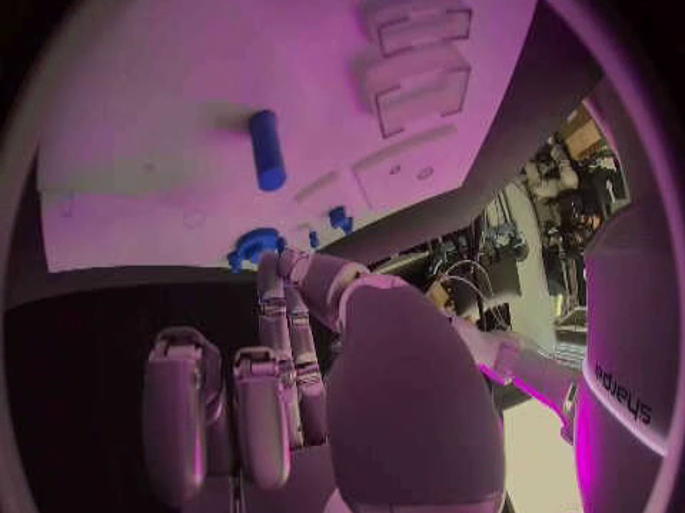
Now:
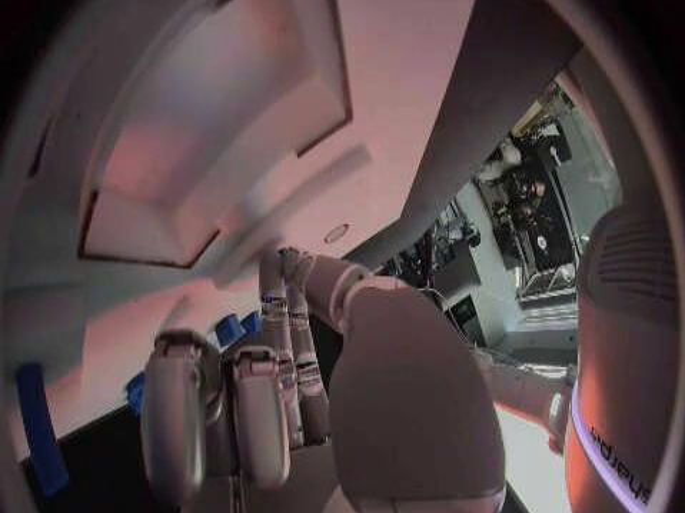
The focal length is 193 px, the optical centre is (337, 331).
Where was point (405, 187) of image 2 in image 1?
[469, 159]
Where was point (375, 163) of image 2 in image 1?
[458, 131]
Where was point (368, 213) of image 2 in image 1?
[444, 168]
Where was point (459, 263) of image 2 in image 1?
[504, 268]
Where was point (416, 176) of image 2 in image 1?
[477, 153]
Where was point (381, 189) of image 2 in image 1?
[455, 153]
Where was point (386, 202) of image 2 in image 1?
[456, 165]
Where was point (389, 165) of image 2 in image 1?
[463, 138]
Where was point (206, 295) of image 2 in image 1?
[347, 174]
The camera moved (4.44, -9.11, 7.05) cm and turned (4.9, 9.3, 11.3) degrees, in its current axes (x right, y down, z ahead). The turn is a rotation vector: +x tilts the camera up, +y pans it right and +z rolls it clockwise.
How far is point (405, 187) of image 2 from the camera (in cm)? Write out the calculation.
Match in image 1: (469, 159)
Lens distortion: too large to triangulate
Estimated depth ≈ 15.4 cm
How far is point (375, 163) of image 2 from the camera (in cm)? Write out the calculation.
Match in image 1: (458, 131)
Lens distortion: too large to triangulate
Estimated depth ≈ 9.8 cm
